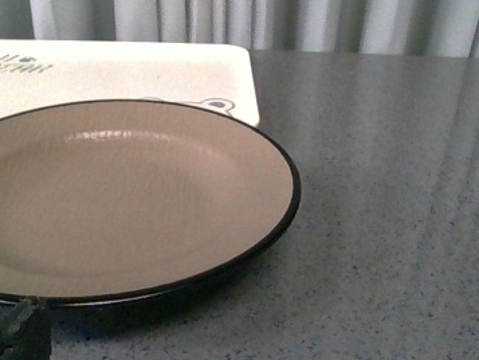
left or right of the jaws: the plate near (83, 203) Left, judging by the image.
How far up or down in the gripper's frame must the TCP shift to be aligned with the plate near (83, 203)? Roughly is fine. Shift 0.11 metres down.
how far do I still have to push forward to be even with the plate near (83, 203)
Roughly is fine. Still 0.21 metres.
